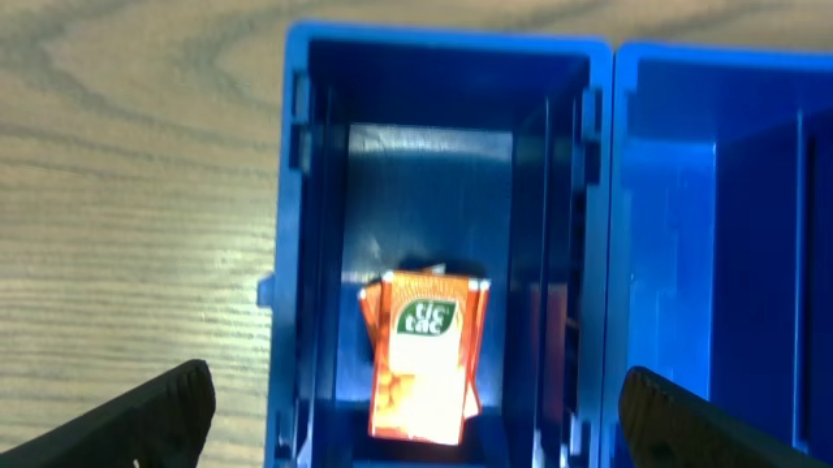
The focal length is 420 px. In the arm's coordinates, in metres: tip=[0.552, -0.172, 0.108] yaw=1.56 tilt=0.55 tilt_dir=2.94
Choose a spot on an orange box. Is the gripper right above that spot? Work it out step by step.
Orange box: pixel (430, 300)
Spot straight below the gripper: (399, 344)
Error right in the picture ~ 0.011 m
Error up in the picture ~ 0.016 m
Picture right, in the arm's axes = (cos(yaw), sin(yaw)) = (cos(1.56), sin(1.56)) = (0.011, 1.000)
Picture up, in the arm's axes = (-sin(yaw), cos(yaw)) = (-1.000, 0.011)
Move = error right * picture right + error up * picture up = 0.011 * (0.011, 1.000) + 0.016 * (-1.000, 0.011) = (-0.016, 0.011) m
New position = tip + move = (0.552, -0.172) + (-0.016, 0.011) = (0.536, -0.161) m
Length of the move = sqrt((-0.016)**2 + 0.011**2) = 0.019 m
Lined up (within 0.02 m)? 0.019 < 0.02, so yes
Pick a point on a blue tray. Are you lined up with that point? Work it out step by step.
Blue tray: pixel (461, 141)
Spot straight below the gripper: (399, 344)
Error right in the picture ~ 0.029 m
Error up in the picture ~ 0.089 m
Picture right, in the arm's axes = (cos(yaw), sin(yaw)) = (cos(1.56), sin(1.56)) = (0.011, 1.000)
Picture up, in the arm's axes = (-sin(yaw), cos(yaw)) = (-1.000, 0.011)
Move = error right * picture right + error up * picture up = 0.029 * (0.011, 1.000) + 0.089 * (-1.000, 0.011) = (-0.089, 0.030) m
New position = tip + move = (0.552, -0.172) + (-0.089, 0.030) = (0.463, -0.142) m
Length of the move = sqrt((-0.089)**2 + 0.030**2) = 0.094 m
Lined up (within 0.02 m)? 0.094 >= 0.02, so no
